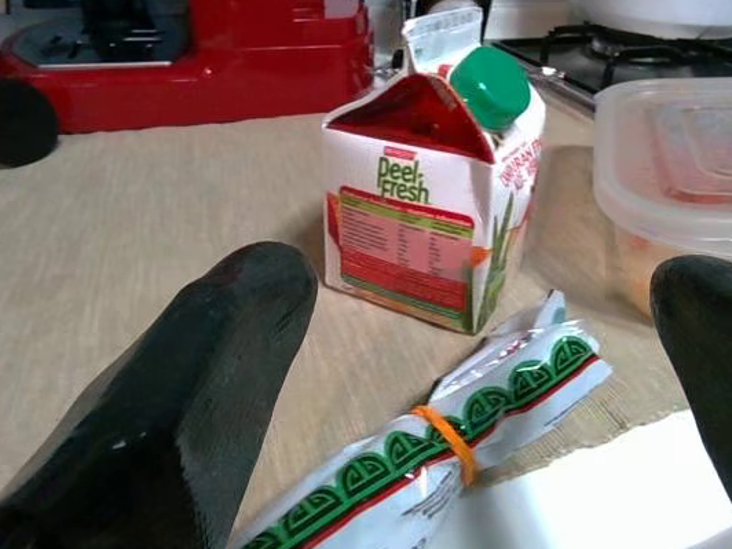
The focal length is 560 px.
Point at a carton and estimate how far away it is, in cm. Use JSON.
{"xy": [429, 191], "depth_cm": 19.4}
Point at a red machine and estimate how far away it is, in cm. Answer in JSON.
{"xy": [268, 43], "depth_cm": 39.1}
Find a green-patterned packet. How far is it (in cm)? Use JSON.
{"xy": [381, 497], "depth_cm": 12.9}
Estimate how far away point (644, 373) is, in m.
0.200
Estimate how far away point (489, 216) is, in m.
0.191
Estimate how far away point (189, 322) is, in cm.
6.8
